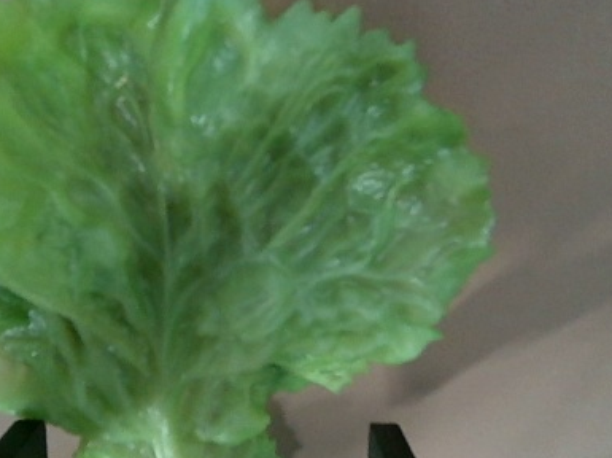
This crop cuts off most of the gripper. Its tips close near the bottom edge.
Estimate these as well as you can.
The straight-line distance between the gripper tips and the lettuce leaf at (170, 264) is 71 mm.
